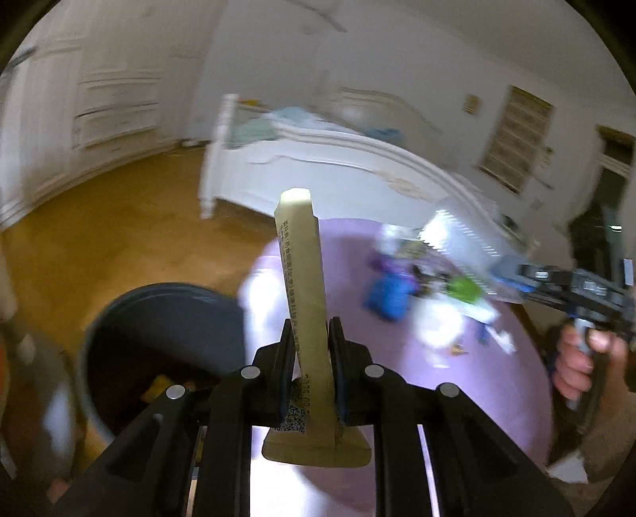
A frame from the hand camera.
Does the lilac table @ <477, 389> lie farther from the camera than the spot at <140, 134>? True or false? False
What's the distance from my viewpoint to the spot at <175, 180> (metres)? 1.556 metres
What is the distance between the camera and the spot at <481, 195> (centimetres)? 136.2 centimetres
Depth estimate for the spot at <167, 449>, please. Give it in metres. 0.041 metres
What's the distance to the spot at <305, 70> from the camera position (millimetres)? 2372 millimetres
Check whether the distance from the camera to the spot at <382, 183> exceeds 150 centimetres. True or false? False
